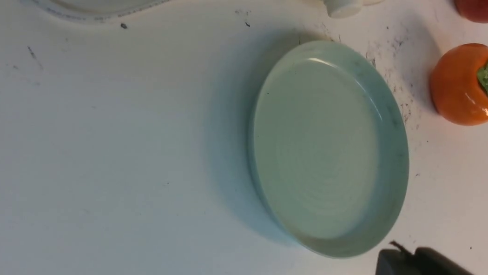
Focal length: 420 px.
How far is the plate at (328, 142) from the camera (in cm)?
35.9
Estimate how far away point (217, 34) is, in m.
0.32
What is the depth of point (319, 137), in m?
0.36
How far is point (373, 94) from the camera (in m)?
0.40
